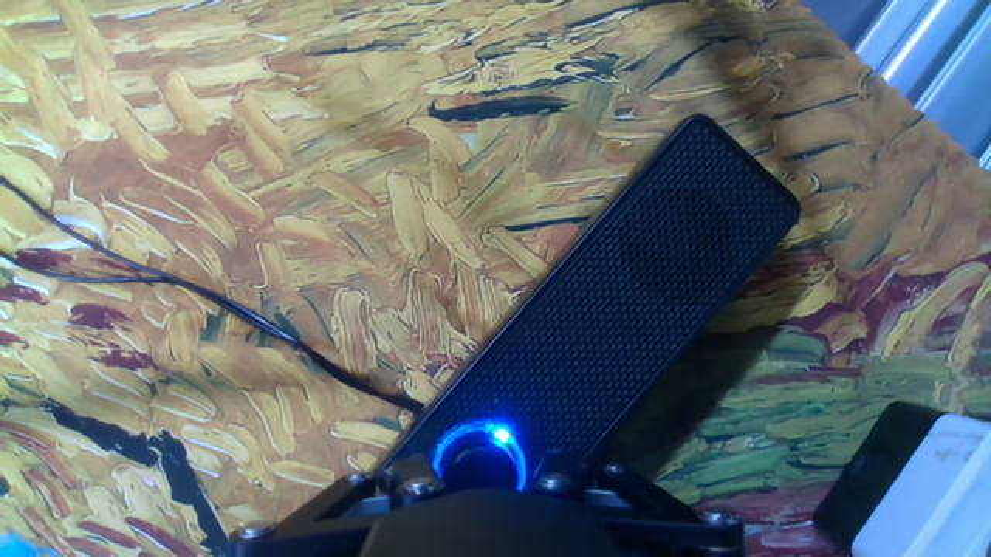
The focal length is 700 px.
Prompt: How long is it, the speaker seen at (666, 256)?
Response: I make the speaker seen at (666, 256) about 14.3 centimetres.

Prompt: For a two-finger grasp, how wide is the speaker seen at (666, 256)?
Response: I'd say 5.7 centimetres.

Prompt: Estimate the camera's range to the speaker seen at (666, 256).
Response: 26.5 centimetres from the camera.

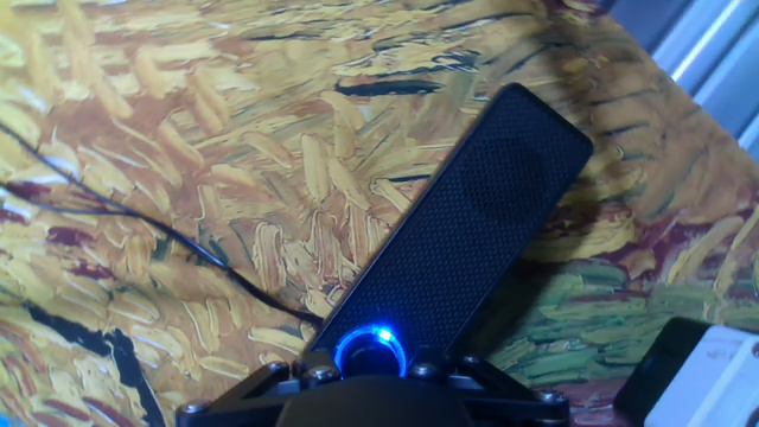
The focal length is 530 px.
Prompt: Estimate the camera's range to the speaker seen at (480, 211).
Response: 26.5 centimetres from the camera.

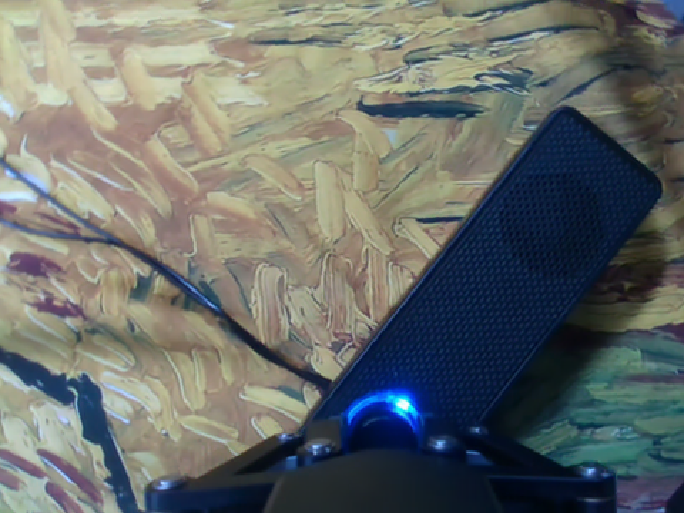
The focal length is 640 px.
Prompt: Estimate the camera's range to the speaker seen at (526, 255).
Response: 26.6 centimetres from the camera.

